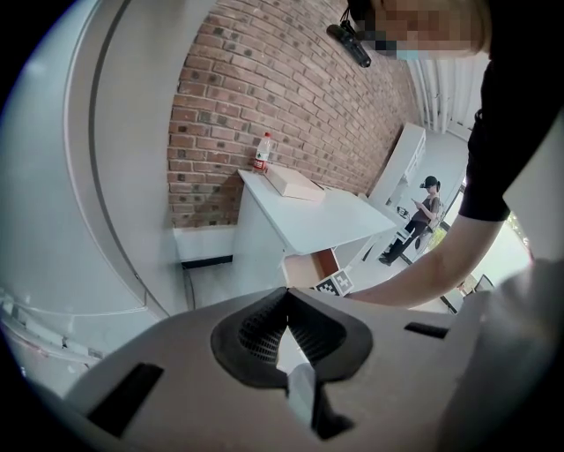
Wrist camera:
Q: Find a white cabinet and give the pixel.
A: (x=309, y=220)
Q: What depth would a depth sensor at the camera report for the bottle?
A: About 63.5 centimeters
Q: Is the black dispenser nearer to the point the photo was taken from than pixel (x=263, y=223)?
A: Not found
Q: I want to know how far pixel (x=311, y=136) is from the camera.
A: About 78.7 centimeters
